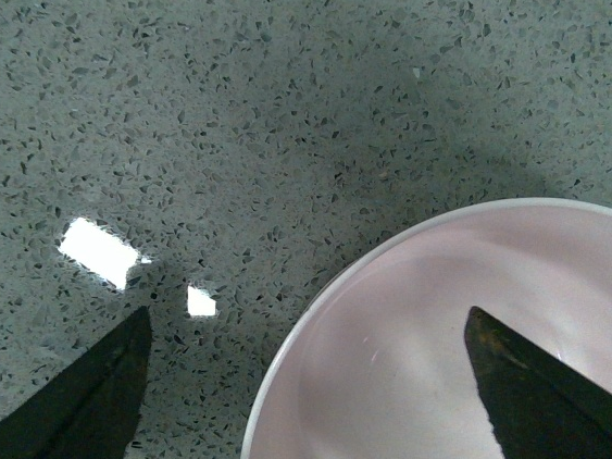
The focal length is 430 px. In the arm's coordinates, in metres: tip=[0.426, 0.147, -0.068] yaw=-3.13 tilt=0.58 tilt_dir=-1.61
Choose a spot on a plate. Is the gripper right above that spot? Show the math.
Plate: pixel (369, 388)
Where the gripper would land: (288, 303)
Error right in the picture ≈ 0.024 m
Error up in the picture ≈ -0.025 m
Picture right, in the arm's axes = (cos(yaw), sin(yaw)) = (cos(-3.13), sin(-3.13)) = (-1.000, -0.012)
Picture up, in the arm's axes = (-sin(yaw), cos(yaw)) = (0.012, -1.000)
Move = error right · picture right + error up · picture up = 0.024 · (-1.000, -0.012) + (-0.025) · (0.012, -1.000) = (-0.024, 0.025) m
Target = tip + move = (0.426, 0.147) + (-0.024, 0.025) = (0.402, 0.172) m
Distance to move = √((-0.024)² + 0.025²) = 0.035 m
Lined up (within 0.02 m)? 0.035 ≥ 0.02, so no
